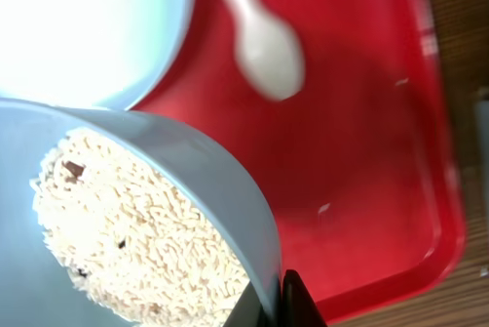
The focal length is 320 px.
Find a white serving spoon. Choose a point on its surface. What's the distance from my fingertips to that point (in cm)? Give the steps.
Where the fingertips would meet: pixel (276, 286), depth ≈ 9.5 cm
White serving spoon: pixel (269, 52), depth ≈ 19.6 cm
Ahead = object depth − fingertip depth = 19.6 − 9.5 = 10.1 cm
Right of the fingertips ≈ -0.6 cm
Down from the fingertips ≈ -10.9 cm
Distance = √(ahead² + right² + down²) = √(10.1² + (-0.6)² + (-10.9)²) = 14.9 cm
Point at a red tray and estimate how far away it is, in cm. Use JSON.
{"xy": [342, 148], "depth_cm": 22.6}
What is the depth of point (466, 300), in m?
0.282
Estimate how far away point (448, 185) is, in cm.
23.1
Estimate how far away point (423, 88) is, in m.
0.209
